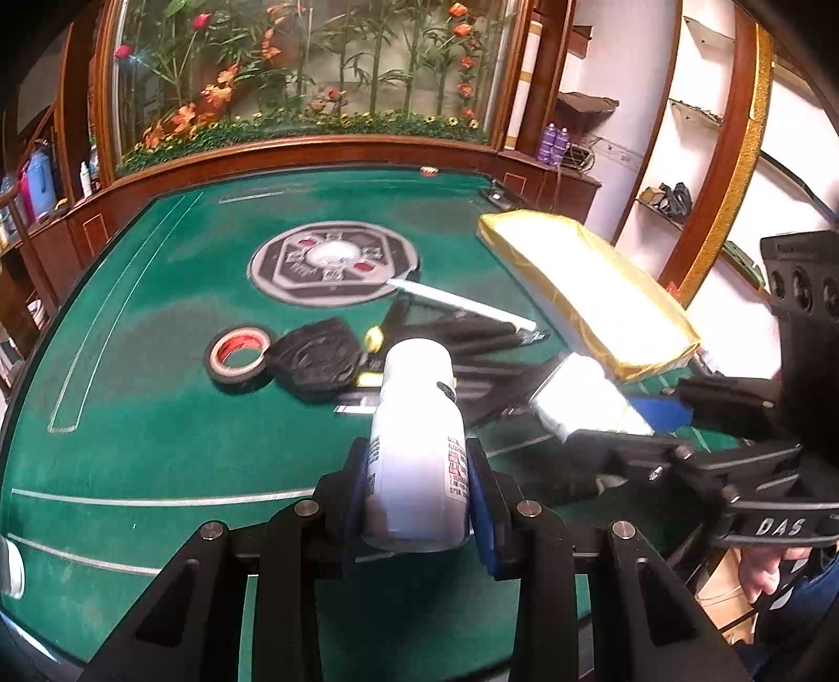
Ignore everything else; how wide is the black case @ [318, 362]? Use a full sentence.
The black case @ [318, 362] is roughly 0.059 m across.
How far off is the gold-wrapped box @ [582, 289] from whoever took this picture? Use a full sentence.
The gold-wrapped box @ [582, 289] has a depth from the camera of 0.348 m.
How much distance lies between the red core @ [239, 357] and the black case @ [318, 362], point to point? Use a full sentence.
From the red core @ [239, 357] to the black case @ [318, 362] it is 0.087 m.
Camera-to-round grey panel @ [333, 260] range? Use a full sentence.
Along the camera's viewing axis, the round grey panel @ [333, 260] is 0.337 m out.
